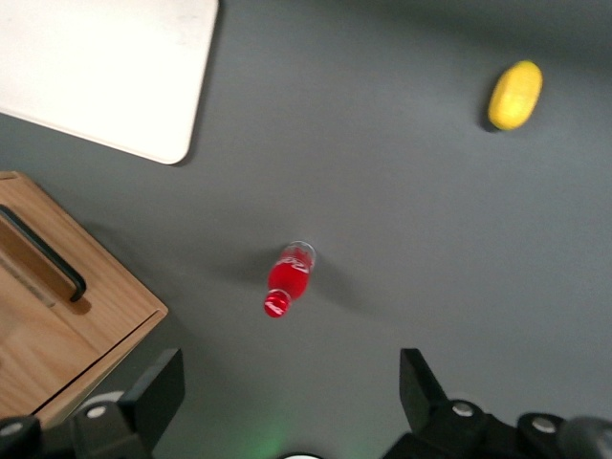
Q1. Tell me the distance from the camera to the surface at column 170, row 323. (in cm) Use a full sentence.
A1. The estimated depth of the surface at column 170, row 323 from the camera is 65.2 cm.

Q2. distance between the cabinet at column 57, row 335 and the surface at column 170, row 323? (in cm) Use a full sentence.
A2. The actual distance between the cabinet at column 57, row 335 and the surface at column 170, row 323 is close to 21.2 cm.

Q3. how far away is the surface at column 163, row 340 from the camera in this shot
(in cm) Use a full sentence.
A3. The surface at column 163, row 340 lies at roughly 66.2 cm from the camera.

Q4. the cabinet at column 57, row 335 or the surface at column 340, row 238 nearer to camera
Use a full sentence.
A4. Depth-wise, of the cabinet at column 57, row 335 and the surface at column 340, row 238, the nearer is the cabinet at column 57, row 335.

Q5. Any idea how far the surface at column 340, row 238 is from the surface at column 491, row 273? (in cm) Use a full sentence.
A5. As the crow flies, the surface at column 340, row 238 to the surface at column 491, row 273 is 24.1 cm.

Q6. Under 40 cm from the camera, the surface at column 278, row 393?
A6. no

